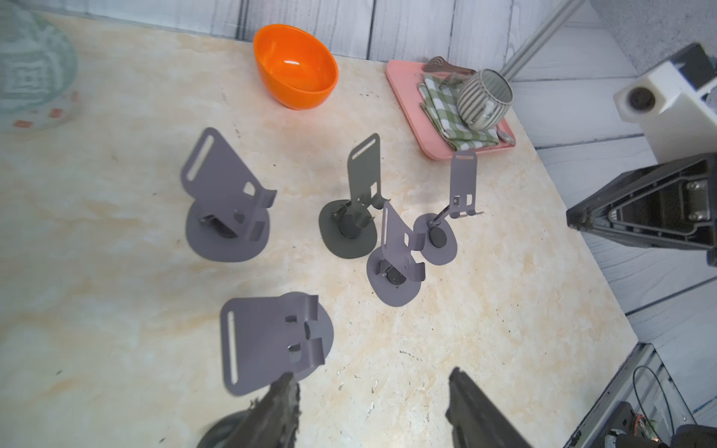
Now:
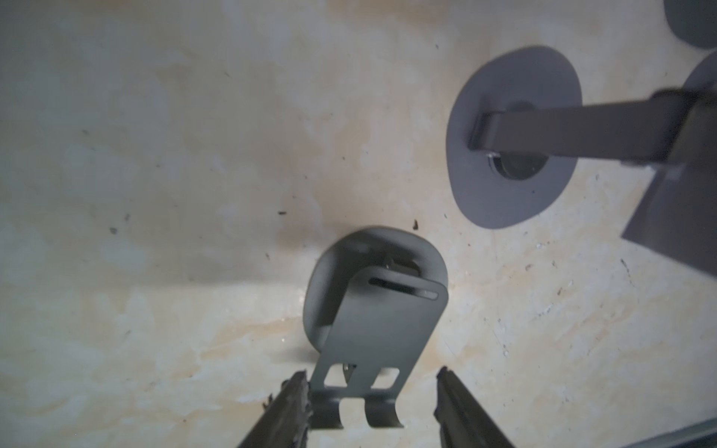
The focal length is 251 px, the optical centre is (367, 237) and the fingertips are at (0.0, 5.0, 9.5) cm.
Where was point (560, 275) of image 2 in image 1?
[365, 381]
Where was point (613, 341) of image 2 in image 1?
[440, 401]
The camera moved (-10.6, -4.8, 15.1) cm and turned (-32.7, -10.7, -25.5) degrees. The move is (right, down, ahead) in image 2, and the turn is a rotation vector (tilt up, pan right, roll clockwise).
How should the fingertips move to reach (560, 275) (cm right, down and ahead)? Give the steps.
Same point in image 1: (365, 381)
Lens distortion: small
With the camera's turn undone = (365, 381) rotated by (32.7, 10.7, 25.5) degrees = (385, 225)
Parallax in x = 385 - 560 = -175 px
Pixels from centre = 385 - 367 = 18 px
Depth = (focal length × move right - pixels from centre × move ahead) / parallax = (251 × (-10.6) - 18 × 15.1) / (-175) = (-2660.6 - 271.8) / (-175) = -2932.4 / (-175) = 16.8 cm
Right of the camera ≈ 13.0 cm
Down from the camera ≈ 2.3 cm
Offset = (right, down, depth) - fingertips = (13.0, 2.3, 16.8) - (0.0, 5.0, 9.5) = (13.0, -2.7, 7.3) cm
Would closing now pinch that exact spot? no
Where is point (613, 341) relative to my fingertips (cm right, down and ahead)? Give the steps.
Same point in image 1: (440, 401)
Lens distortion: small
With the camera's turn undone = (440, 401) rotated by (32.7, 10.7, 25.5) degrees = (435, 267)
Parallax in x = 435 - 613 = -178 px
Pixels from centre = 435 - 367 = 68 px
Depth = (focal length × move right - pixels from centre × move ahead) / parallax = (251 × (-10.6) - 68 × 15.1) / (-178) = (-2660.6 - 1026.8) / (-178) = -3687.4 / (-178) = 20.7 cm
Right of the camera ≈ 20.4 cm
Down from the camera ≈ 8.0 cm
Offset = (right, down, depth) - fingertips = (20.4, 8.0, 20.7) - (0.0, 5.0, 9.5) = (20.4, 3.0, 11.2) cm
Would closing now pinch that exact spot? no
